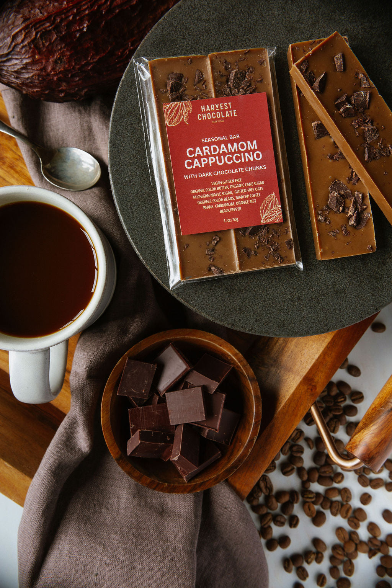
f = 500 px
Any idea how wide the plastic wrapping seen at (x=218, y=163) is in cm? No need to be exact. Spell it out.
Eight centimetres

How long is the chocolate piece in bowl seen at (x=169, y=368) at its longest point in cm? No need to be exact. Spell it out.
Three centimetres

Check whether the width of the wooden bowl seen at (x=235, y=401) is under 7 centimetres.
No

